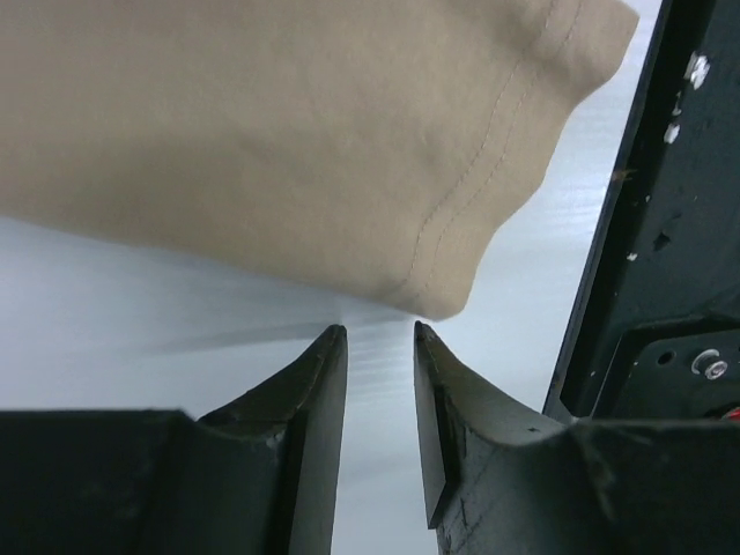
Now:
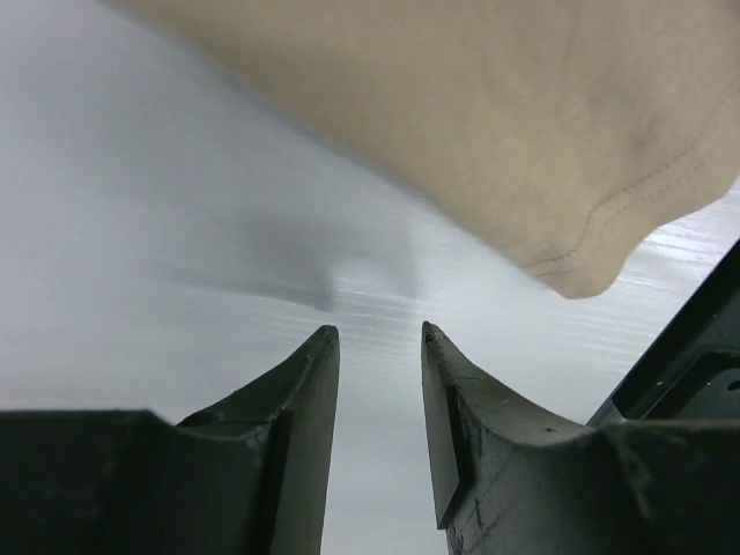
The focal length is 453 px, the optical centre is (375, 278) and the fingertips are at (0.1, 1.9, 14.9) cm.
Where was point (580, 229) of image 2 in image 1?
[411, 253]
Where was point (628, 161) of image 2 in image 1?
[427, 176]
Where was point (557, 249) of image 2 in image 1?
[391, 279]
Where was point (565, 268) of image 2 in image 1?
[412, 295]
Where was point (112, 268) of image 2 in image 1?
out of view
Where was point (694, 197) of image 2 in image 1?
[511, 191]
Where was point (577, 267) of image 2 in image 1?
[421, 291]
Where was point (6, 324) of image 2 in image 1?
out of view
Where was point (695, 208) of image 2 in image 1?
[522, 200]
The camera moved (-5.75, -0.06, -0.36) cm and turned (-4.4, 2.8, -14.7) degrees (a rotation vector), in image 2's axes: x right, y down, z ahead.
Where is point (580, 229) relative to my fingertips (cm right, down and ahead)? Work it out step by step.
Same point in image 1: (411, 253)
Lens distortion: small
Without the rotation = (411, 253) rotated by (4.4, -2.8, 14.7) degrees = (399, 226)
Disparity in x = 399 - 580 = -181 px
Pixels from centre = 399 - 375 = 24 px
Depth = (focal length * move right - pixels from centre * move ahead) / disparity = (453 * (-5.75) - 24 * (-0.36)) / (-181) = (-2604.75 - (-8.64)) / (-181) = -2596.11 / (-181) = 14.3 cm
Right of the camera = (x - centre x) * depth / focal length = (580 - 375) * 14.3 / 453 = 6.5 cm
Down from the camera = (y - centre y) * depth / focal length = (229 - 278) * 14.3 / 453 = -1.5 cm
Offset = (right, down, depth) - fingertips = (6.5, -1.5, 14.3) - (0.1, 1.9, 14.9) = (6.4, -3.4, -0.6) cm
Would closing now pinch that exact spot? no
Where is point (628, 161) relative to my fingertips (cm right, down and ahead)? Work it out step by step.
Same point in image 1: (427, 176)
Lens distortion: small
Without the rotation = (427, 176) rotated by (4.4, -2.8, 14.7) degrees = (435, 154)
Disparity in x = 435 - 628 = -193 px
Pixels from centre = 435 - 375 = 60 px
Depth = (focal length * move right - pixels from centre * move ahead) / disparity = (453 * (-5.75) - 60 * (-0.36)) / (-193) = (-2604.75 - (-21.6)) / (-193) = -2583.15 / (-193) = 13.4 cm
Right of the camera = (x - centre x) * depth / focal length = (628 - 375) * 13.4 / 453 = 7.5 cm
Down from the camera = (y - centre y) * depth / focal length = (161 - 278) * 13.4 / 453 = -3.5 cm
Offset = (right, down, depth) - fingertips = (7.5, -3.5, 13.4) - (0.1, 1.9, 14.9) = (7.4, -5.4, -1.5) cm
Would closing now pinch that exact spot? no
